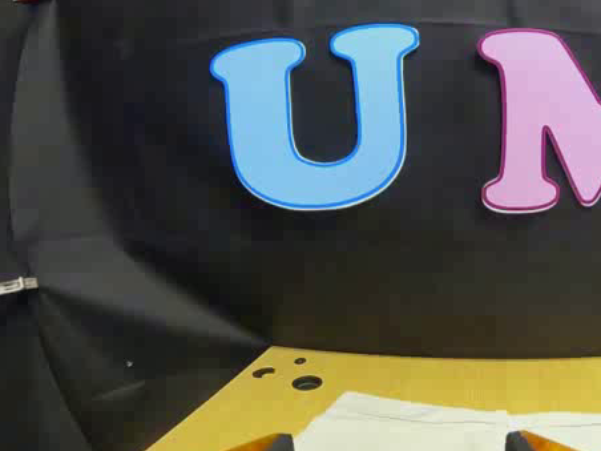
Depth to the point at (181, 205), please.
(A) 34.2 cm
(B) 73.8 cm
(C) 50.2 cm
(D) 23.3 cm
B
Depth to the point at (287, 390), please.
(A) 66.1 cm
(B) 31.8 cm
A
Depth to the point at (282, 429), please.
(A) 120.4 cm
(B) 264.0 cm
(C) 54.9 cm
C
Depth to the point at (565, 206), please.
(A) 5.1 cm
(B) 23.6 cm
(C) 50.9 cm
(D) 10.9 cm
C
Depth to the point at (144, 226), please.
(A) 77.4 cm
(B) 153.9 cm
A
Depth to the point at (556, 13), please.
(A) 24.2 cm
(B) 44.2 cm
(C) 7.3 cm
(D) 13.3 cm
B
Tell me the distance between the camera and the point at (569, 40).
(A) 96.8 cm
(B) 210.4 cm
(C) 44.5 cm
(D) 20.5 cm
C
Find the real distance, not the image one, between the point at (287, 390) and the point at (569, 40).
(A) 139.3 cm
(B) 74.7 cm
B
